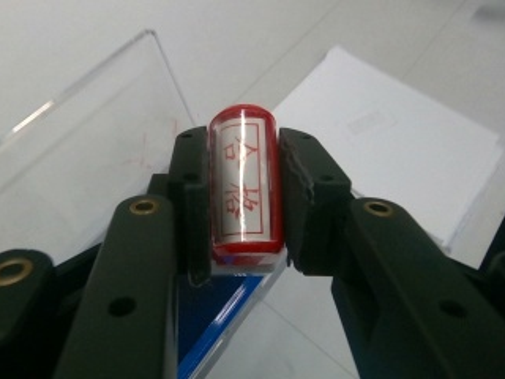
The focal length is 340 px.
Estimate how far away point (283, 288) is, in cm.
20.7
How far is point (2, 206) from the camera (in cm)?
22.7
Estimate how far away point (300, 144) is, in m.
0.10
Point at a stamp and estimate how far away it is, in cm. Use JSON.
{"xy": [243, 185], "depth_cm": 10.3}
